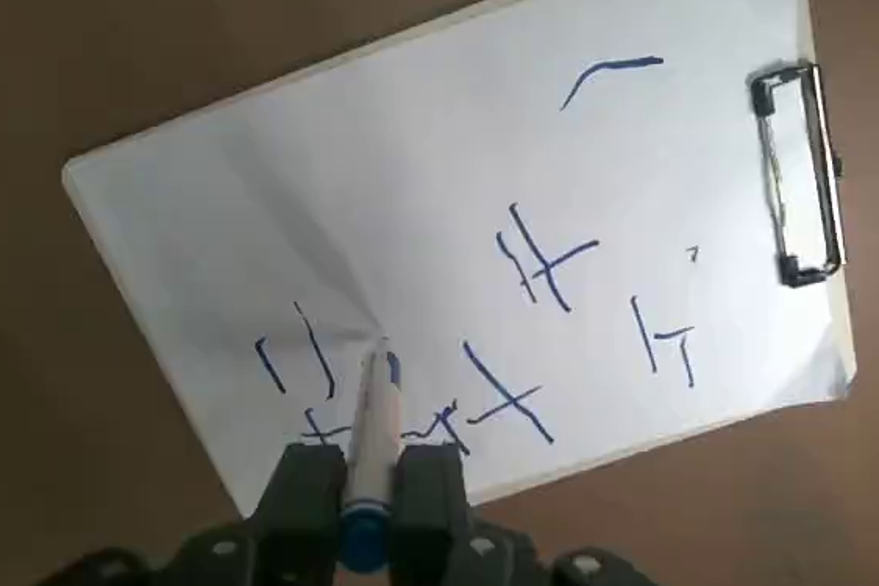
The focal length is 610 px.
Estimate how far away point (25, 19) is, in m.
0.232
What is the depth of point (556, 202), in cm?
25.9
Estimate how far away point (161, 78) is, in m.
0.240
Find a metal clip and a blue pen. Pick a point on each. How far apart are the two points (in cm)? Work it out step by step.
Metal clip: pixel (801, 174), depth ≈ 25.7 cm
Blue pen: pixel (372, 432), depth ≈ 15.9 cm
Difference in the image plane ≈ 19.8 cm
Depth difference = 25.7 − 15.9 = 9.8 cm
Total distance = √(difference in the image plane² + depth difference²) = √(19.8² + 9.8²) = 22.1 cm
